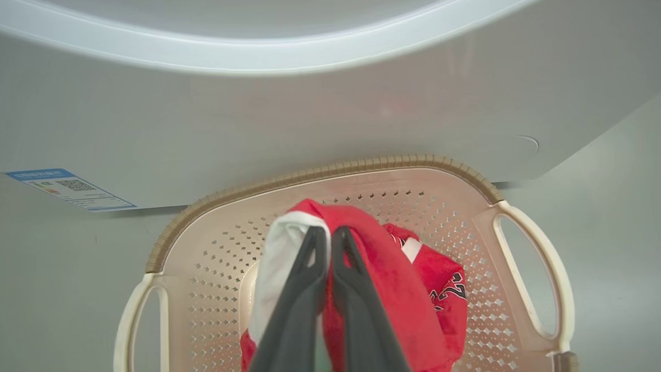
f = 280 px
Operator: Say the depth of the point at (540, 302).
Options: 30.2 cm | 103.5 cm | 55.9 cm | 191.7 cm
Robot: 30.2 cm
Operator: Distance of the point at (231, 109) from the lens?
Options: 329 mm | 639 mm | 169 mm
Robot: 169 mm
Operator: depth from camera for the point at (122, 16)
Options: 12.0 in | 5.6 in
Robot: 5.6 in
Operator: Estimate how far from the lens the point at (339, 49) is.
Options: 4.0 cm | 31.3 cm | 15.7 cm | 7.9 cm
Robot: 15.7 cm
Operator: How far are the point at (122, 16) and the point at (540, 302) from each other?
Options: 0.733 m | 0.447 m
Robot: 0.447 m
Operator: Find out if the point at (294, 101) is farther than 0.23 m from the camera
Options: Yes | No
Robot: No
